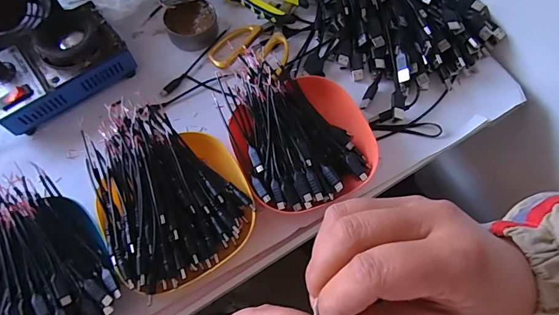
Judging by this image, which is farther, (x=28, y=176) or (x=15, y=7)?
(x=15, y=7)

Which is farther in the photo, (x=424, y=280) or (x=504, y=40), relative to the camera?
(x=504, y=40)

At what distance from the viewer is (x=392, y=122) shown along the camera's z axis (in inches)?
16.90

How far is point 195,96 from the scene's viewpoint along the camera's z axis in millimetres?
450

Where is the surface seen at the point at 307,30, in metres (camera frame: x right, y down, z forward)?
(0.035, -0.159, 0.476)

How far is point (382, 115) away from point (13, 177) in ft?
1.228

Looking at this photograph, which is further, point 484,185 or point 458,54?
point 484,185

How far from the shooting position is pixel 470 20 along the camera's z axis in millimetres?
437

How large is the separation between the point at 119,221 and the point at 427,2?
16.80 inches

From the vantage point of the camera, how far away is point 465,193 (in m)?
0.664

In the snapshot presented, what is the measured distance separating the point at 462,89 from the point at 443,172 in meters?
0.286

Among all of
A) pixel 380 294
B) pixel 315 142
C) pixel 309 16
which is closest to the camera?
pixel 380 294

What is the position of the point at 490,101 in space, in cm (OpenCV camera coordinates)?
(24.4, -6.5, 43.3)

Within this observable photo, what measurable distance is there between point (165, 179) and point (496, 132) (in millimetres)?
448

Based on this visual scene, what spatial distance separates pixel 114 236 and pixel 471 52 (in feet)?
1.429

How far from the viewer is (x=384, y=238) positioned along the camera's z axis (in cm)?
17.2

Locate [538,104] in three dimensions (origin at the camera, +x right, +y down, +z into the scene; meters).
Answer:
(0.313, -0.064, 0.453)

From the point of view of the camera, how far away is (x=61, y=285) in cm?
33.4

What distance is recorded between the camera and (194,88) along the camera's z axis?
0.455 m

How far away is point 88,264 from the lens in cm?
34.5

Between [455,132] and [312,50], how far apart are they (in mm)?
192

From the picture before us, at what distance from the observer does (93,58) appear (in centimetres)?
42.3

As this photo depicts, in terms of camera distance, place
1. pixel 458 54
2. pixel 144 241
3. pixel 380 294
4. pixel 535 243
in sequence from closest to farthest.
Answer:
pixel 380 294 < pixel 535 243 < pixel 144 241 < pixel 458 54
